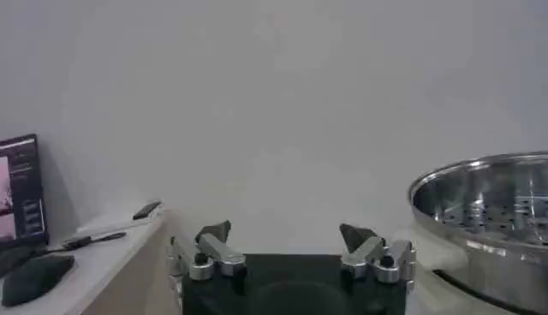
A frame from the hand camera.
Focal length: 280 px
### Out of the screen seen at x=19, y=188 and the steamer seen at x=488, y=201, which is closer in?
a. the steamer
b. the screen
a

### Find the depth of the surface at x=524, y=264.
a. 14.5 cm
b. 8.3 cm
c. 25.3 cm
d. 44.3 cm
c

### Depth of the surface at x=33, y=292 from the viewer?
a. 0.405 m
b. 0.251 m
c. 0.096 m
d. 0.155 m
a

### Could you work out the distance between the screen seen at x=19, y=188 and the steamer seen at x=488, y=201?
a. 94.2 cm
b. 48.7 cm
a

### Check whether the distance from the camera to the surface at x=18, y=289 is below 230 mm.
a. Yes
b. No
b

